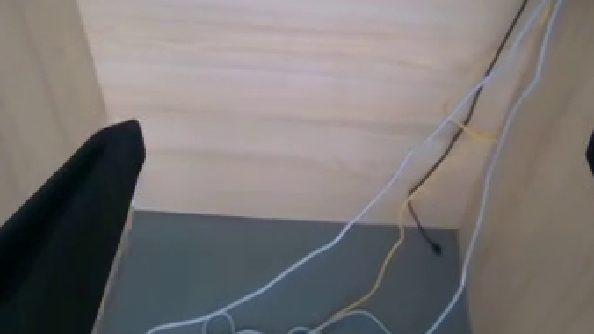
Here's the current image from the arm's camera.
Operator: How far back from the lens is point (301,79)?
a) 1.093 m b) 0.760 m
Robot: a) 1.093 m
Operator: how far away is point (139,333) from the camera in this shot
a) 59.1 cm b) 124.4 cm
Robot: b) 124.4 cm
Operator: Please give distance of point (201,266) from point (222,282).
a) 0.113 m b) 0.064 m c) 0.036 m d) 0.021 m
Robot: b) 0.064 m
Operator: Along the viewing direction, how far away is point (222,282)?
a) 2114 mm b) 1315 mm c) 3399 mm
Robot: b) 1315 mm
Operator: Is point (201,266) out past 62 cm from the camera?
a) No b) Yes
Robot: b) Yes
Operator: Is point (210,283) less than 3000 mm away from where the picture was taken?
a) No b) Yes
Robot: b) Yes
